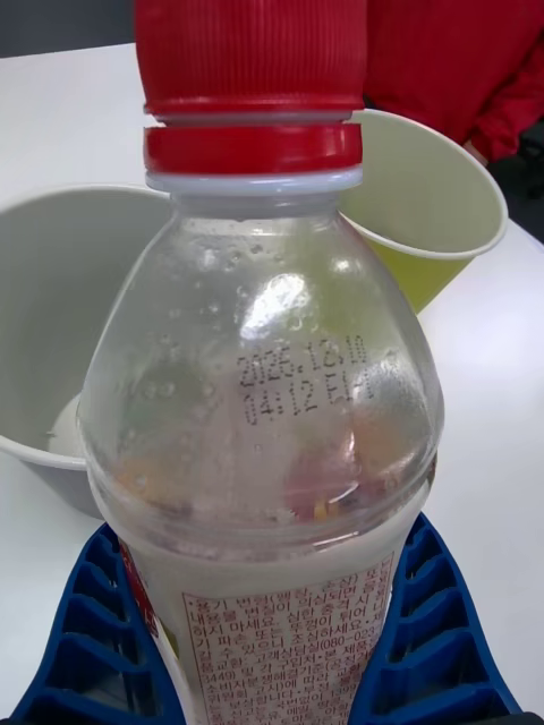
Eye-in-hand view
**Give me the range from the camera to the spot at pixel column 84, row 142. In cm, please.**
65.2 centimetres

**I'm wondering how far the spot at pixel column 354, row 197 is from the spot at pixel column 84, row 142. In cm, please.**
41.5 centimetres

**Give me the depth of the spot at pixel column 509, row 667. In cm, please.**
41.5 centimetres

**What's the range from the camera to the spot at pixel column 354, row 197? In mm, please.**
525 millimetres

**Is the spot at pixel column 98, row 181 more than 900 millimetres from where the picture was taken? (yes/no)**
No

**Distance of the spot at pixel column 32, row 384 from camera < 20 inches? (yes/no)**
Yes

